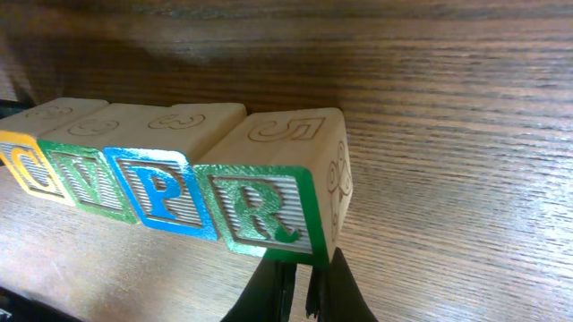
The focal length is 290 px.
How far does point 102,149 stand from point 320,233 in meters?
0.061

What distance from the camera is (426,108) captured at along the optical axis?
0.072 m

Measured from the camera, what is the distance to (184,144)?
7.1 centimetres

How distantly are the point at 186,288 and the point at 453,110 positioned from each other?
17.7cm

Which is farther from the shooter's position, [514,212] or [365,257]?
[365,257]

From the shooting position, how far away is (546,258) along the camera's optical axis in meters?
0.081

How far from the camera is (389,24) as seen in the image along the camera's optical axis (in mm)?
65

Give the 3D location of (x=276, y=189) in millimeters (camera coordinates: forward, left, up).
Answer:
(63, 2, -6)

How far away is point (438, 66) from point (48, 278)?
37.5cm

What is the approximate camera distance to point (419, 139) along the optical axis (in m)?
0.077

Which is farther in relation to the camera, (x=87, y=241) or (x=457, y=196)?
(x=87, y=241)

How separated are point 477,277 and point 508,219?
26 millimetres

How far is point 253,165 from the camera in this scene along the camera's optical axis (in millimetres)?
62

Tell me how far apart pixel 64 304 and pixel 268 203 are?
0.377 meters

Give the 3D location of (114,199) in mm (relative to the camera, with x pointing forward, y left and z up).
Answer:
(89, 52, -12)

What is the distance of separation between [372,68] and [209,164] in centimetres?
4.6

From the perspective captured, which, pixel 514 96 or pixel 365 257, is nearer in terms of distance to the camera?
pixel 514 96

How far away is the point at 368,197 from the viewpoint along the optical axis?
9.3 cm

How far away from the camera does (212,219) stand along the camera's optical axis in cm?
7.6

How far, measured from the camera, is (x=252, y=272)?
14.3 cm

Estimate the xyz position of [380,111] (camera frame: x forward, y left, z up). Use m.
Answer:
(0.076, -0.026, 0.013)

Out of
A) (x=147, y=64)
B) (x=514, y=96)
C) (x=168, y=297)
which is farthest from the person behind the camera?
(x=168, y=297)

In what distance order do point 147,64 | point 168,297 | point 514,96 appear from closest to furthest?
point 514,96 < point 147,64 < point 168,297
